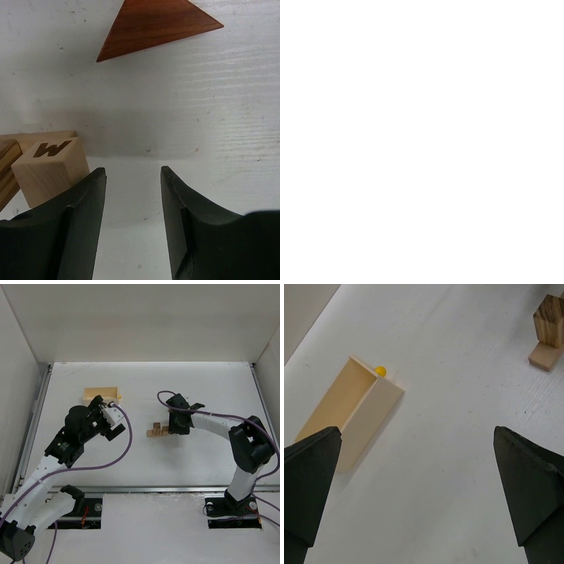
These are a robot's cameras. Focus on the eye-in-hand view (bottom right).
<question>How far am I from the flat pale plank at <552, 349>, measured at the fingertips, in millimeters?</question>
<answer>266</answer>
<question>What's the horizontal offset of the upright striped block at <552, 320> from the tool tip in this view, in millimeters?</question>
<answer>right 144</answer>
<question>In this picture, how far from the camera is the upright striped block at <552, 320>, in millimeters?</question>
<answer>289</answer>
